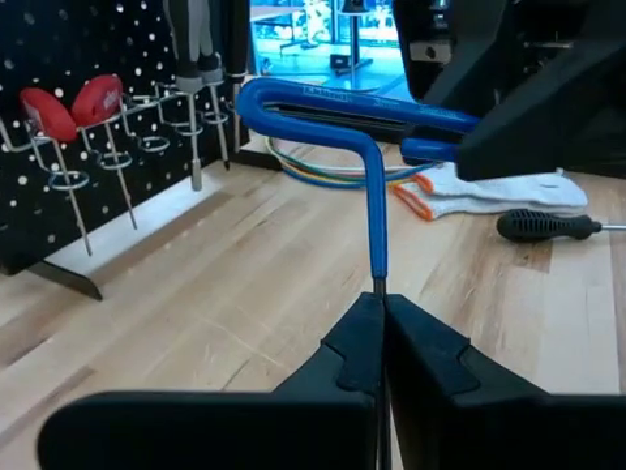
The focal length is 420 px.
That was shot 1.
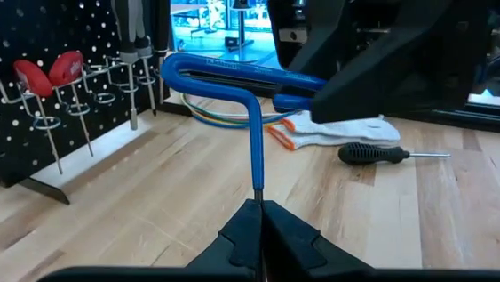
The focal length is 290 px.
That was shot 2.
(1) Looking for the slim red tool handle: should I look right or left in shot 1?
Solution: Left
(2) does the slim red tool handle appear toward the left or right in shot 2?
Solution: Left
